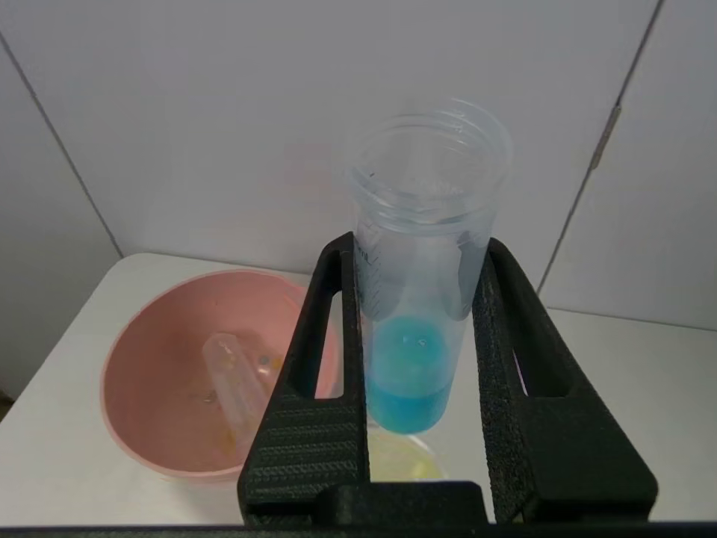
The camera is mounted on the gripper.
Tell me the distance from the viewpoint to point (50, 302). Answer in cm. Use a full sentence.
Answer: Point (50, 302) sits 59.5 cm from the camera.
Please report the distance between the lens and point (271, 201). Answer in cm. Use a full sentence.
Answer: The camera's distance to point (271, 201) comes out to 39.3 cm.
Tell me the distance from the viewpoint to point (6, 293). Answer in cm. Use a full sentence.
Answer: Along the camera's viewing axis, point (6, 293) is 59.8 cm out.
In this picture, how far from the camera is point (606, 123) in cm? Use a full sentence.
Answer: The camera is separated from point (606, 123) by 28.6 cm.
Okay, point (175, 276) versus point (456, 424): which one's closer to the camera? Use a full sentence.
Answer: Between point (175, 276) and point (456, 424), the one more in the foreground is point (456, 424).
